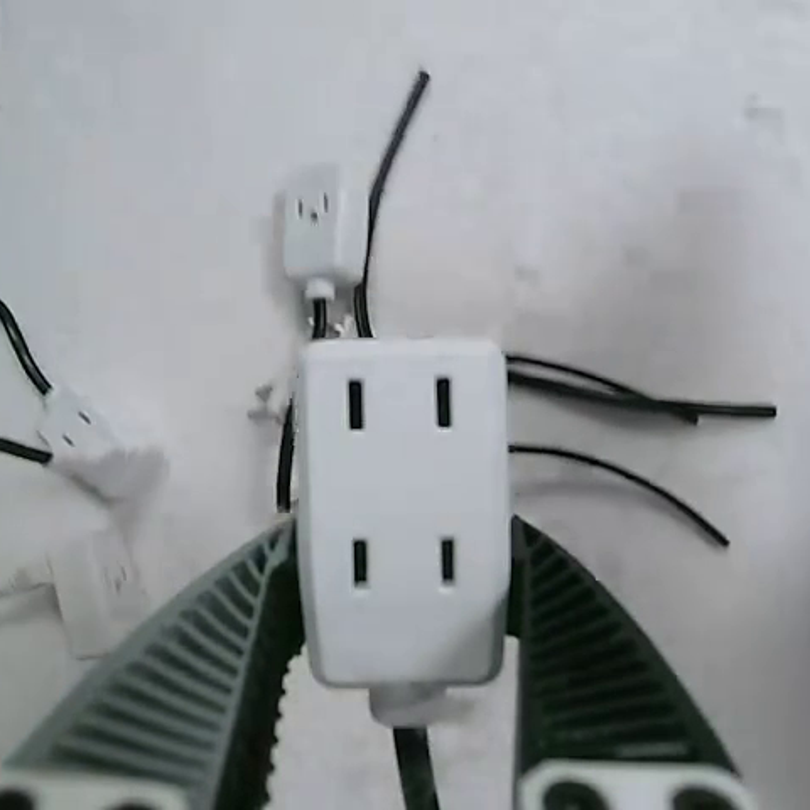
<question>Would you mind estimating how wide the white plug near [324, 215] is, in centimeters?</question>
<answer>About 3.1 cm across.</answer>
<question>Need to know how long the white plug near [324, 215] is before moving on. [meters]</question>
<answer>I'd say 0.050 m.</answer>
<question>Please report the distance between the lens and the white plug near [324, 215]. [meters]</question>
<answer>0.278 m from the camera.</answer>
